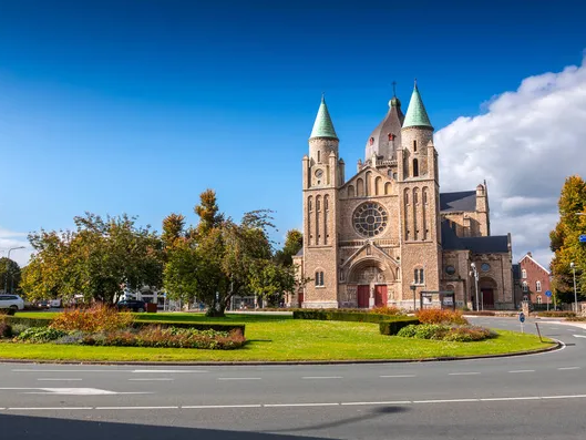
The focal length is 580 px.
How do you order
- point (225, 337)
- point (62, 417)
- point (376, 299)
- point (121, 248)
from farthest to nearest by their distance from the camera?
point (376, 299) > point (121, 248) > point (225, 337) > point (62, 417)

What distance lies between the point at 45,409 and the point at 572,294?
243 ft

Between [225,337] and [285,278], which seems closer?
[225,337]

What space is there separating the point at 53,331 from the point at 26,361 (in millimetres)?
5980

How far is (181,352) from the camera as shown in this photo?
20799mm

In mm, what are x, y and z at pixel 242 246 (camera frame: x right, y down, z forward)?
(-3936, 2057, 44515)

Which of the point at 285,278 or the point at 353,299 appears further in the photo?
the point at 353,299

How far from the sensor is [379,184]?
234ft

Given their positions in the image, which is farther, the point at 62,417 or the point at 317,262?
the point at 317,262

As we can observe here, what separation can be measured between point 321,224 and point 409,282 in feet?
41.8

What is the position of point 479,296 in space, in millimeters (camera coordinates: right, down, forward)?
(23802, 9777, 73322)

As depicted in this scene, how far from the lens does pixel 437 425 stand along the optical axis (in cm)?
917

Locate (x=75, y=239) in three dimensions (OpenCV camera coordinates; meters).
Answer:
(-16.90, 1.55, 44.97)

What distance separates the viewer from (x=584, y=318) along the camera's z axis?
142 feet

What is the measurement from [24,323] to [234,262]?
1948 centimetres

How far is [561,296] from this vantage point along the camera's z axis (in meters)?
75.6

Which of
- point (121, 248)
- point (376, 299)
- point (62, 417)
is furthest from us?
point (376, 299)

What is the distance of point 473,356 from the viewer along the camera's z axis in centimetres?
2059

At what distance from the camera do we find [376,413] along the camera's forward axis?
1008 centimetres

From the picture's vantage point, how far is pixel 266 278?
43872 millimetres

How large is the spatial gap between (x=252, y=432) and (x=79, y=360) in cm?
1147

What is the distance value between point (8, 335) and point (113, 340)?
19.1ft

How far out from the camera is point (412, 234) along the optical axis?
222 ft
